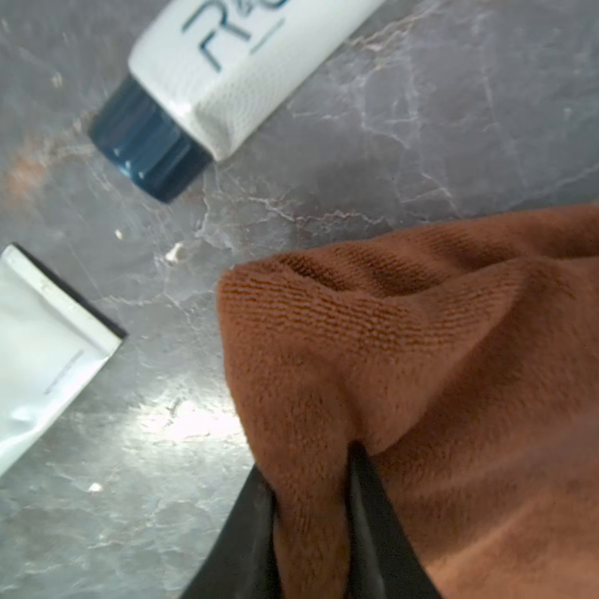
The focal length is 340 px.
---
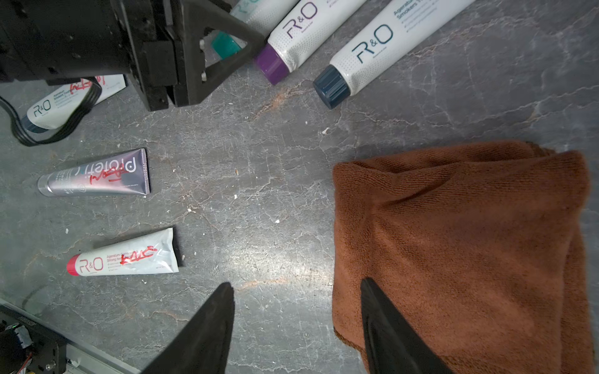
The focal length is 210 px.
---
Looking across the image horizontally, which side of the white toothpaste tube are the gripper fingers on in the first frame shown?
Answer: Right.
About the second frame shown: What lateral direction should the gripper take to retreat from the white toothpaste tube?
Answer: Left.
